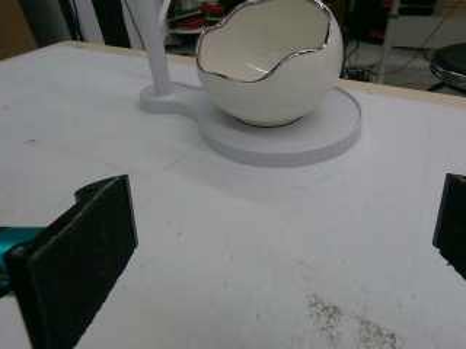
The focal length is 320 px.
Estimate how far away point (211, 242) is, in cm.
21.3
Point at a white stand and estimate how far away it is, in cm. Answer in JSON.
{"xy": [307, 141], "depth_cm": 27.9}
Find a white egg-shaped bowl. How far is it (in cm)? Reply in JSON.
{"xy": [270, 51], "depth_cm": 32.6}
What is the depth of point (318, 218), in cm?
22.5
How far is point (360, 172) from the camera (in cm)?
26.3
